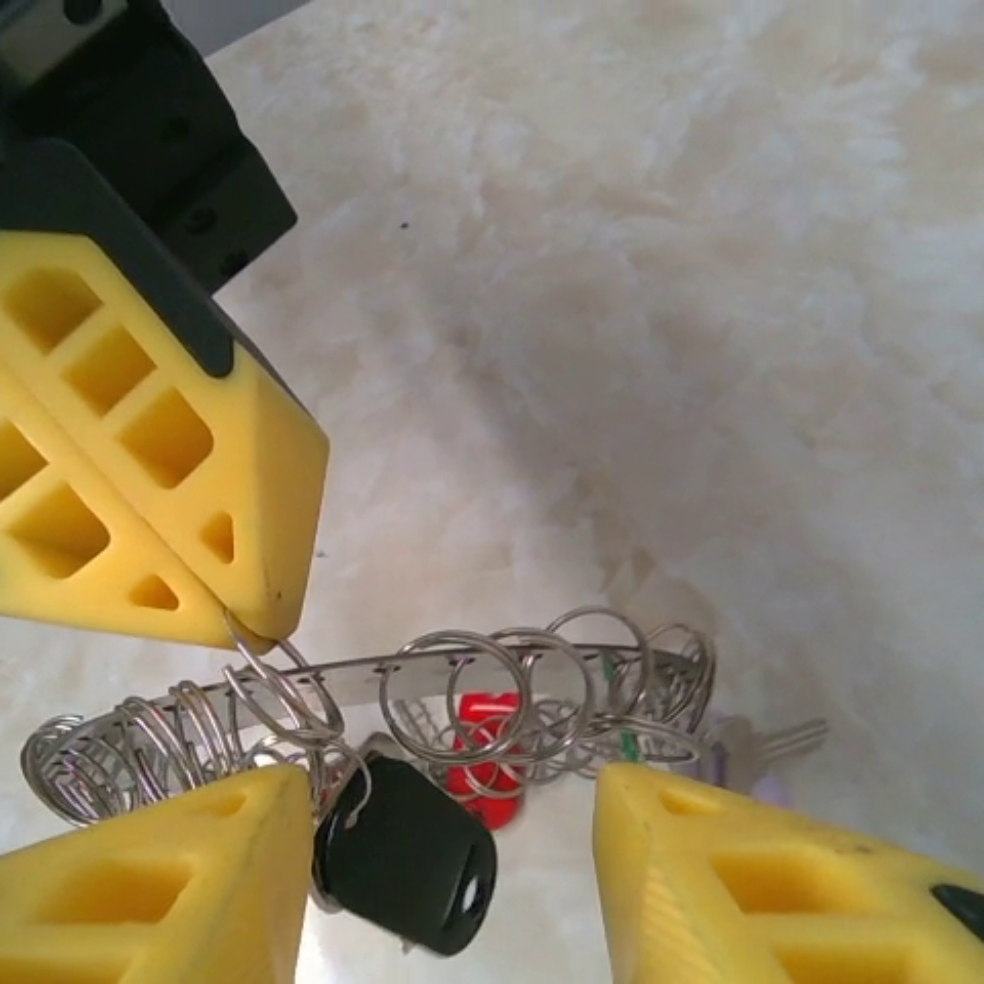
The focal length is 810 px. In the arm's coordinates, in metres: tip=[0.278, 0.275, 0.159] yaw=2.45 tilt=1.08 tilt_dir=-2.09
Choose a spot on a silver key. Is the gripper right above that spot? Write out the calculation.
Silver key: pixel (743, 749)
Spot straight below the gripper: (631, 940)
Error right in the picture ≈ 0.037 m
Error up in the picture ≈ 0.046 m
Picture right, in the arm's axes = (cos(yaw), sin(yaw)) = (cos(2.45), sin(2.45)) = (-0.770, 0.638)
Picture up, in the arm's axes = (-sin(yaw), cos(yaw)) = (-0.638, -0.770)
Move = error right * picture right + error up * picture up = 0.037 * (-0.770, 0.638) + 0.046 * (-0.638, -0.770) = (-0.058, -0.012) m
Target = tip + move = (0.278, 0.275) + (-0.058, -0.012) = (0.220, 0.263) m
Distance to move = sqrt((-0.058)^2 + (-0.012)^2) = 0.059 m
Lined up (within 0.02 m)? 0.059 >= 0.02, so no
